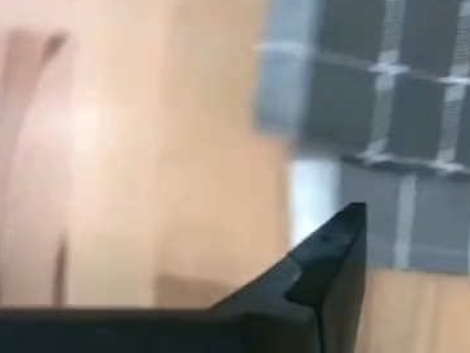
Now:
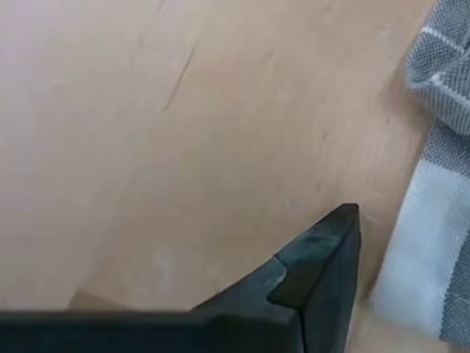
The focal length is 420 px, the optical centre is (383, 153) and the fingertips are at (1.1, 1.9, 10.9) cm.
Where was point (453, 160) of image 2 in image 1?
[305, 154]
